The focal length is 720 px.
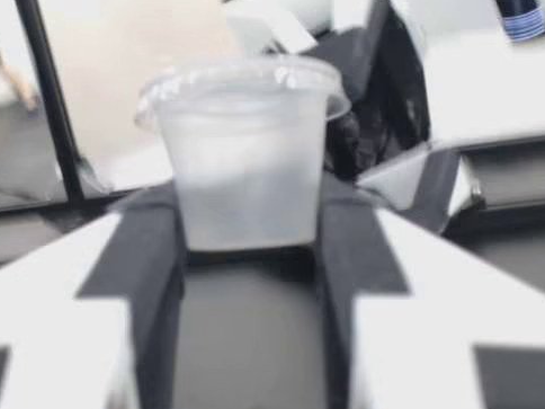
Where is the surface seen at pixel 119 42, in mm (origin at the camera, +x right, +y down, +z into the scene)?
(-175, -187, 818)

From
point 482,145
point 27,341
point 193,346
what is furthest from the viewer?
point 482,145

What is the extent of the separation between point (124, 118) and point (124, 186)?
0.08 meters

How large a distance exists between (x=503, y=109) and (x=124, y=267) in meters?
0.80

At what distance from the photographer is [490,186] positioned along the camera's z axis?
0.68 m

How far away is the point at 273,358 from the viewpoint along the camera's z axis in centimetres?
46.7

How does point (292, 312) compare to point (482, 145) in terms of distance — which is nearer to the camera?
point (292, 312)

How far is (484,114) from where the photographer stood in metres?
0.82

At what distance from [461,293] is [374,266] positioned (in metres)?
0.01

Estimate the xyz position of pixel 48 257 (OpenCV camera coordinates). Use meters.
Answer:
(-0.026, 0.006, 0.081)

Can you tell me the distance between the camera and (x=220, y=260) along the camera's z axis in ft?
2.09

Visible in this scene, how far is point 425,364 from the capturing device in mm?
61

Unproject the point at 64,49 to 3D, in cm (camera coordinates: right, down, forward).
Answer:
(-23.8, -17.9, 81.3)

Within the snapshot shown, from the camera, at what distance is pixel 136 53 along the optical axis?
2.703 ft

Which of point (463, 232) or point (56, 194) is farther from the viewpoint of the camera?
point (56, 194)

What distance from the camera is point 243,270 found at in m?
0.61

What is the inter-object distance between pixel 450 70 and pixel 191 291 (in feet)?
1.35

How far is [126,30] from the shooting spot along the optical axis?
0.81m

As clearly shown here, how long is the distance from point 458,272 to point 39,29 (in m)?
0.74

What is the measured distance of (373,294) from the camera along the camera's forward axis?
0.07 meters

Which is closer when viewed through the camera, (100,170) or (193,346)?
(193,346)

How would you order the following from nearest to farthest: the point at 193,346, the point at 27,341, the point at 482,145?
the point at 27,341 < the point at 193,346 < the point at 482,145

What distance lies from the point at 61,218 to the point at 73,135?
96mm
